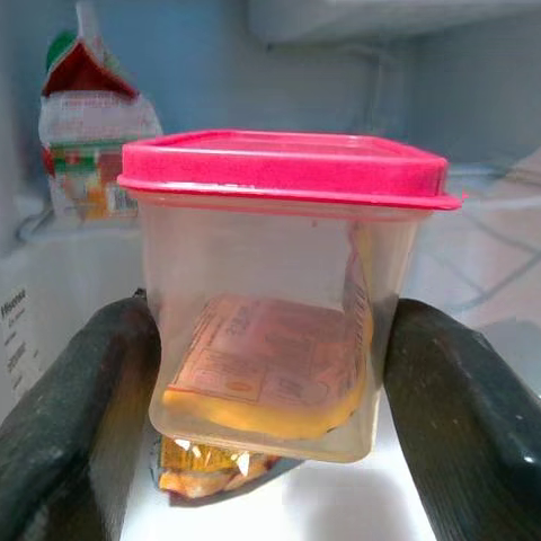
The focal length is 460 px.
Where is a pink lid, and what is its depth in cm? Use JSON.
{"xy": [313, 168], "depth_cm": 7.6}
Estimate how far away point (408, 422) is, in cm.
8.6
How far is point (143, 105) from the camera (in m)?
0.249
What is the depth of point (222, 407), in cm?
11.0
